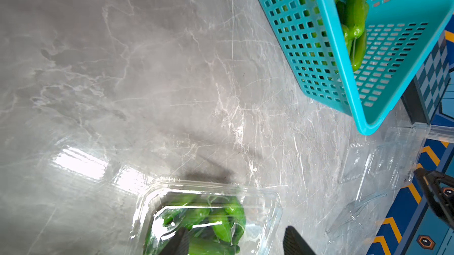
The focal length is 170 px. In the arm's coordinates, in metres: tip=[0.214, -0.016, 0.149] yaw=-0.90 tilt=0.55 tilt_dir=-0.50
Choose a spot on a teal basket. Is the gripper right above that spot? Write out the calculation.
Teal basket: at (409, 16)
Where the gripper would land: (183, 157)
Gap right in the image ≈ 0.353 m
Gap up in the image ≈ 0.182 m
Image right, in the arm's axes = (cos(yaw), sin(yaw)) = (cos(-0.90), sin(-0.90)) = (0.622, -0.783)
Image up, in the arm's axes = (-sin(yaw), cos(yaw)) = (0.783, 0.622)
Move = gap right * image right + gap up * image up = 0.353 * (0.622, -0.783) + 0.182 * (0.783, 0.622) = (0.362, -0.163) m
Target = tip + move = (0.214, -0.016) + (0.362, -0.163) = (0.576, -0.179) m
Distance to move = sqrt(0.362^2 + (-0.163)^2) = 0.397 m
Lined up (within 0.02 m)? 0.397 >= 0.02, so no
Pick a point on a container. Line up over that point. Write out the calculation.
Container: at (260, 209)
Where the gripper would land: (183, 157)
Gap right in the image ≈ 0.121 m
Gap up in the image ≈ -0.111 m
Image right, in the arm's axes = (cos(yaw), sin(yaw)) = (cos(-0.90), sin(-0.90)) = (0.622, -0.783)
Image up, in the arm's axes = (-sin(yaw), cos(yaw)) = (0.783, 0.622)
Move = gap right * image right + gap up * image up = 0.121 * (0.622, -0.783) + (-0.111) * (0.783, 0.622) = (-0.012, -0.164) m
Target = tip + move = (0.214, -0.016) + (-0.012, -0.164) = (0.202, -0.180) m
Distance to move = sqrt((-0.012)^2 + (-0.164)^2) = 0.164 m
Lined up to begin with (within 0.02 m)? 0.164 >= 0.02, so no
